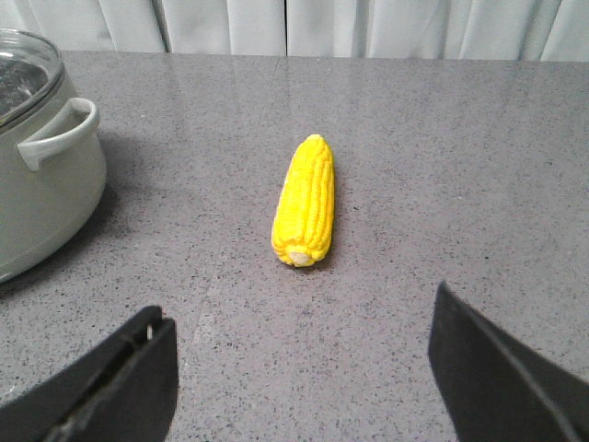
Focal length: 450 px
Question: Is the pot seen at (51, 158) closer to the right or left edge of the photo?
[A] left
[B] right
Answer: [A] left

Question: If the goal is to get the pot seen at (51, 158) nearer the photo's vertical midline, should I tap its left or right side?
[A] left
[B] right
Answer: [A] left

